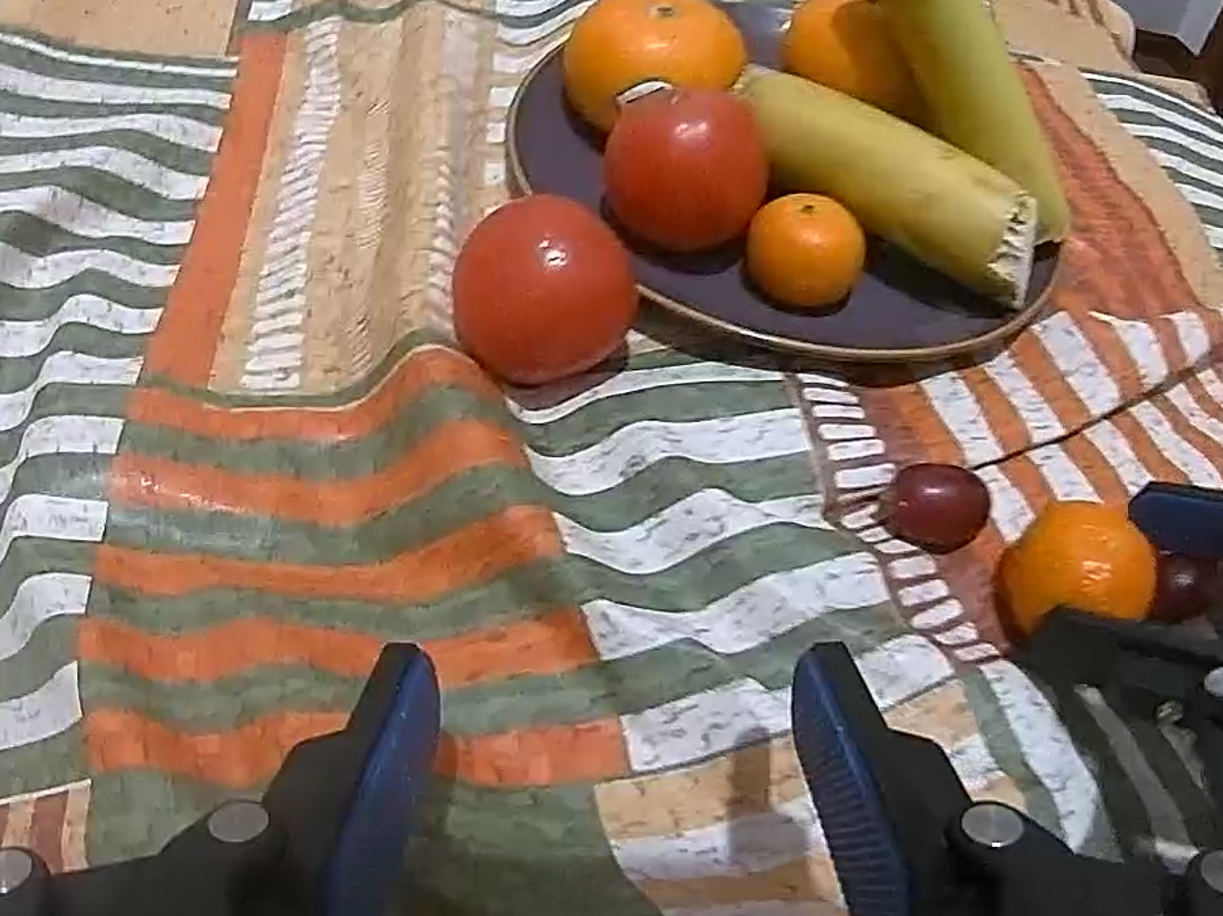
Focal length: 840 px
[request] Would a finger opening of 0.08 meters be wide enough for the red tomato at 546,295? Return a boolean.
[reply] true
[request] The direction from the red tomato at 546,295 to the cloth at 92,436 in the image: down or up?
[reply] down
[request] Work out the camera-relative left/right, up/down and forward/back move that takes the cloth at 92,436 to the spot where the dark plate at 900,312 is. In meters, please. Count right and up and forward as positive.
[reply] [+0.218, +0.038, +0.057]
